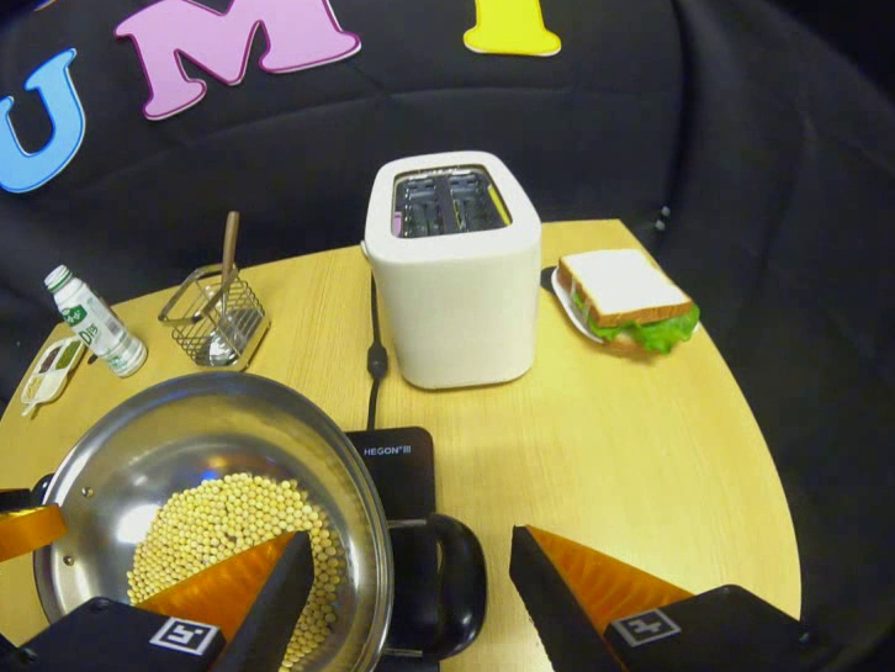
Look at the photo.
[request] After rotating the picture half a turn, is the white toaster on the left or right of the sandwich?
[reply] Right.
[request] Is it wrong to say the white toaster isn't to the right of the sandwich?
[reply] No.
